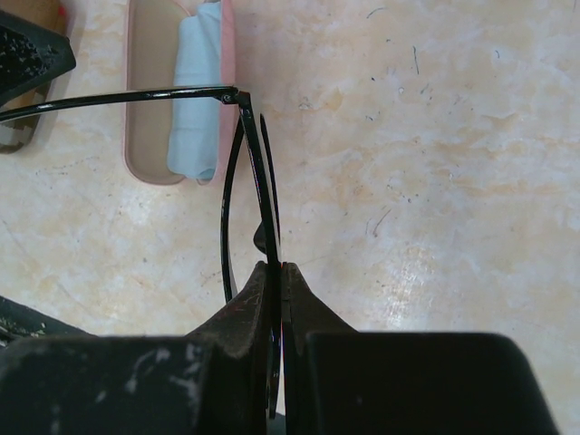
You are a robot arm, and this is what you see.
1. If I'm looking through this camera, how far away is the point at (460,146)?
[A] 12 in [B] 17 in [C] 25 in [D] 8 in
[A]
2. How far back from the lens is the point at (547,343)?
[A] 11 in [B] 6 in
[A]
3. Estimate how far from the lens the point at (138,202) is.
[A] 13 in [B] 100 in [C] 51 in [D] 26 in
[A]
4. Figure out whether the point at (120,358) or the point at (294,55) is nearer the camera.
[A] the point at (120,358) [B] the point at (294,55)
[A]
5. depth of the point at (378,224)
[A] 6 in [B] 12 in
[B]
